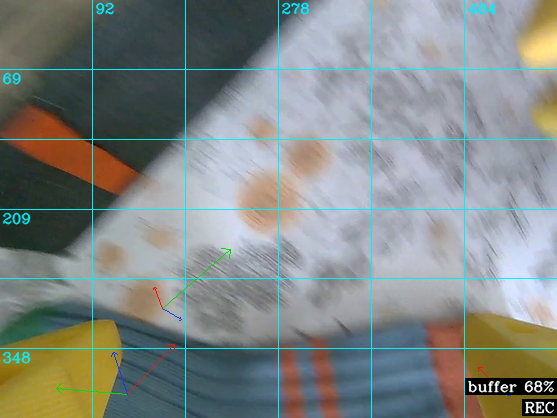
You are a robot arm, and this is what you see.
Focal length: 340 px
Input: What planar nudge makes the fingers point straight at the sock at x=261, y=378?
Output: left: 1.4 cm, down: 10.3 cm
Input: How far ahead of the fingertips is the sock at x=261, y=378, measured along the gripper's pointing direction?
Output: 6.4 cm
